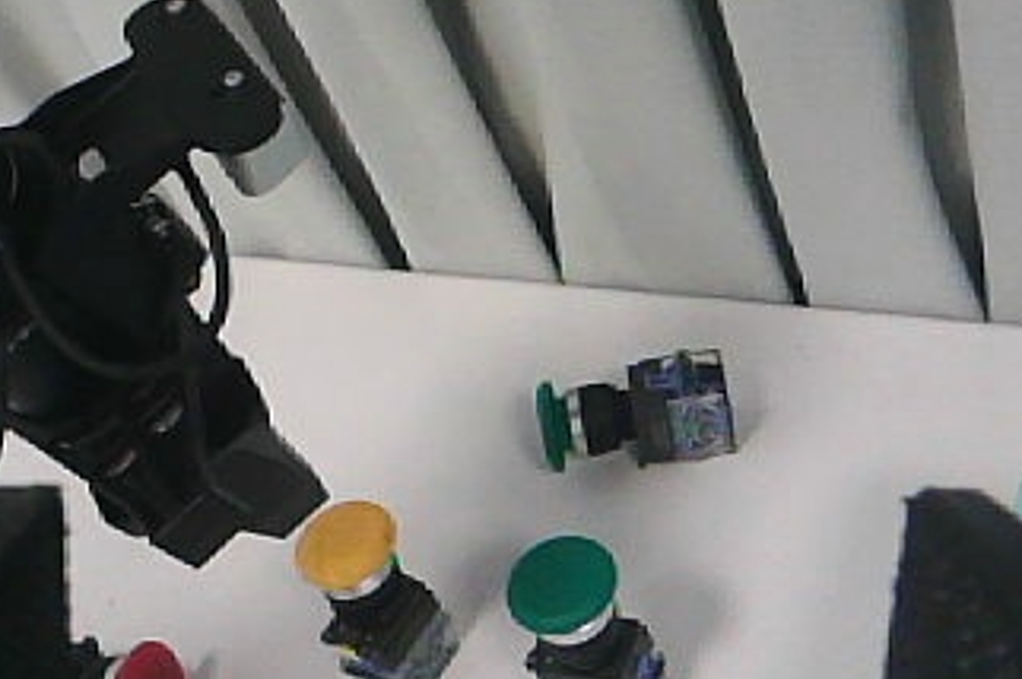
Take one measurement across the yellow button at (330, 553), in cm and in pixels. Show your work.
True size ≈ 3.7 cm
Opposite edges: (299, 569), (390, 524)
Size in the image = √((390 − 299)² + (569 − 524)²) = 102 px
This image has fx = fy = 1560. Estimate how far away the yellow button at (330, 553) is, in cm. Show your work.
Distance = focal length × true size ÷ size in the image = 1560 × 3.7 ÷ 102 = 56.6 cm
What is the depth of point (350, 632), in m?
0.574
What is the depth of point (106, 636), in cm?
66.9
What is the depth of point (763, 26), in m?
0.572
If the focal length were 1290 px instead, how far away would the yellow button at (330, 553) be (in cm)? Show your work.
Distance = focal length × true size ÷ size in the image = 1290 × 3.7 ÷ 102 = 46.8 cm
